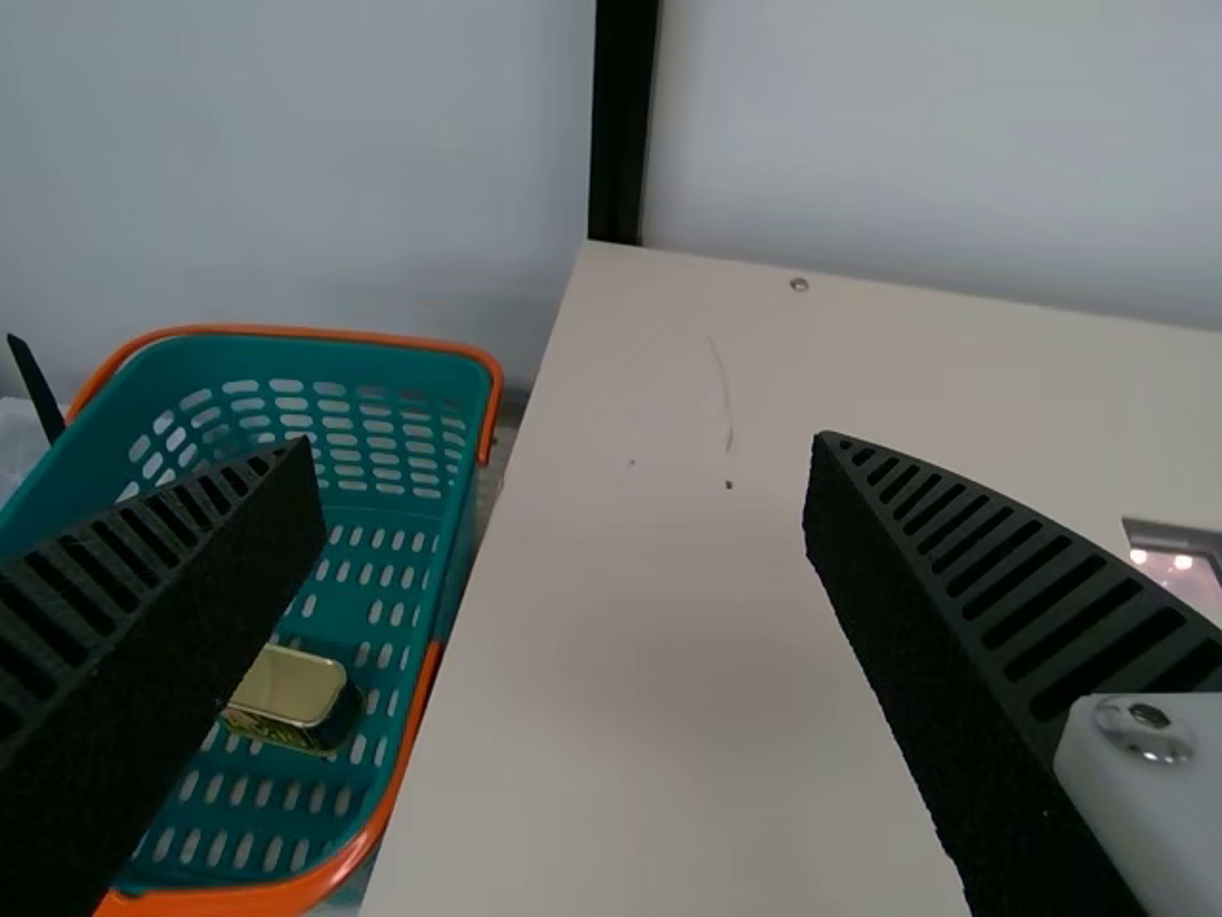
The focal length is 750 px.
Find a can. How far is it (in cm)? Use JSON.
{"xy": [293, 684], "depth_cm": 51.6}
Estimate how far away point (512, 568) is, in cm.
38.8
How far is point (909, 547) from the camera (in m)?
0.095
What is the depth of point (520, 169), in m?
0.606
